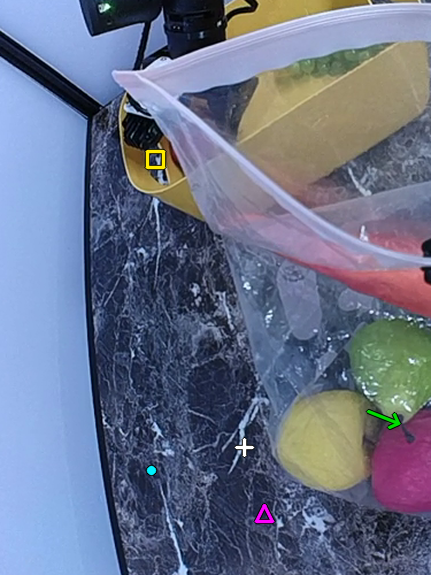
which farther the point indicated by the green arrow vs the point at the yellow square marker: The point at the yellow square marker.
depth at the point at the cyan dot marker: 393 millimeters.
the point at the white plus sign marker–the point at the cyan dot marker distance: 119 millimeters.
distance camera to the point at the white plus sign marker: 344 millimeters.
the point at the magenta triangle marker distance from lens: 313 millimeters.
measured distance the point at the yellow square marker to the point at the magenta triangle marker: 459 millimeters.
